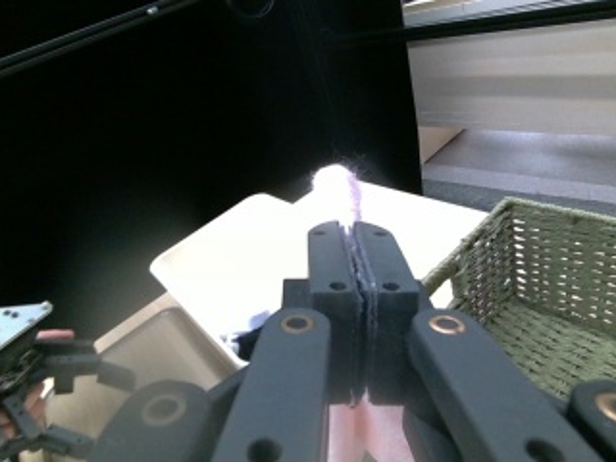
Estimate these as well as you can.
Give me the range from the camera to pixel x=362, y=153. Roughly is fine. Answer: Looks like 1.7m.
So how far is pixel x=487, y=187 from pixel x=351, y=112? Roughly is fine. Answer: It's about 0.6m.
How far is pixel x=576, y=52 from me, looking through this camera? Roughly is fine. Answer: Approximately 1.2m.
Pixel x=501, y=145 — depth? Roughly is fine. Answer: I'd estimate 1.9m.
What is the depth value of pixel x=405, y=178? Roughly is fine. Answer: Around 1.6m.
